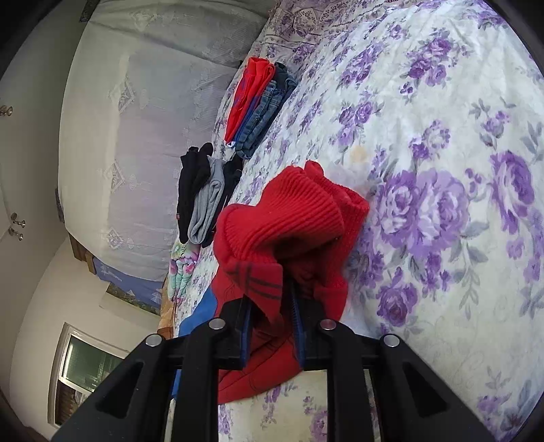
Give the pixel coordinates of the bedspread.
(442, 170)
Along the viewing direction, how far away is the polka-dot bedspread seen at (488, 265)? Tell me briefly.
I can't tell, because I don't see any polka-dot bedspread.
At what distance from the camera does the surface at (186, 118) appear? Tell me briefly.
74.1 centimetres or so.
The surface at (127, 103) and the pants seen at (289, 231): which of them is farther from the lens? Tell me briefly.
It would be the surface at (127, 103).
